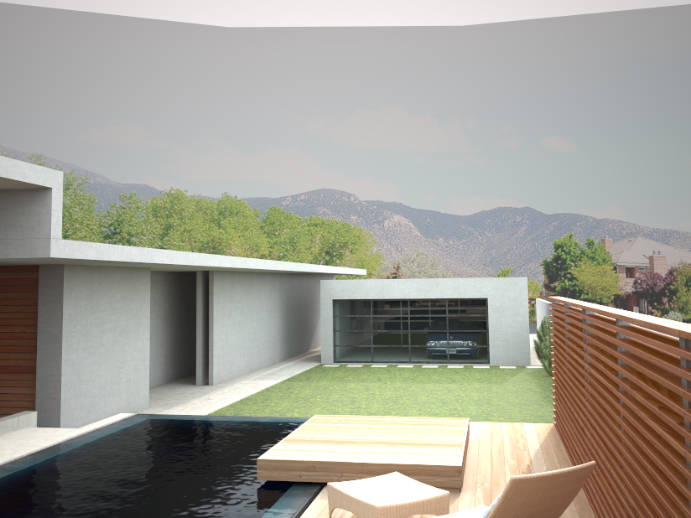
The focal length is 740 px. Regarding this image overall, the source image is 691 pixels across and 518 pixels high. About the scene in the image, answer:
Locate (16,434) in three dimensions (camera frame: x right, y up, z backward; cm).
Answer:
(-441, -235, -1007)

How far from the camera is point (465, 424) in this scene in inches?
359

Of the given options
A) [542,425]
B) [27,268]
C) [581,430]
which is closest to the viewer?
[581,430]

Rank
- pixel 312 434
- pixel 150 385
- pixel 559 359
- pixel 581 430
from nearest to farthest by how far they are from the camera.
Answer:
1. pixel 581 430
2. pixel 312 434
3. pixel 559 359
4. pixel 150 385

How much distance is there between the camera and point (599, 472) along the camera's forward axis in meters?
5.98

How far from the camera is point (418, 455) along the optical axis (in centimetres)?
753

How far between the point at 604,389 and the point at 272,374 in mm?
16958

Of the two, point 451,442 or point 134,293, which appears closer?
point 451,442

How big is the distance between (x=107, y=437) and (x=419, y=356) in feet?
51.8

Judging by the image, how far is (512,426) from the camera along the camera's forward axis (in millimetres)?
10238

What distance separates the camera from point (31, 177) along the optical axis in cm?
928

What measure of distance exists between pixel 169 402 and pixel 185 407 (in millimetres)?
888

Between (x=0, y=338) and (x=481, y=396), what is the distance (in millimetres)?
10218

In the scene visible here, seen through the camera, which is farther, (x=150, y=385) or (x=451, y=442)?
(x=150, y=385)

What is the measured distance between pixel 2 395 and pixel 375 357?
1371cm

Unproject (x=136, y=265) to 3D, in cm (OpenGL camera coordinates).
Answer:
(-392, -12, -1388)

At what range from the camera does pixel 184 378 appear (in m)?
21.1

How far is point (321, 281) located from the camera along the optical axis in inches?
989

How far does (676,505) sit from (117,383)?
491 inches

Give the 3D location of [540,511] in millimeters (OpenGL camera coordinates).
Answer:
(1221, -1580, -4767)

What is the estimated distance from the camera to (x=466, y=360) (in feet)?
79.7

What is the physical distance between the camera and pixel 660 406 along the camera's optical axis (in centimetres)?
384

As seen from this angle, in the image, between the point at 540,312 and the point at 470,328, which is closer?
the point at 470,328
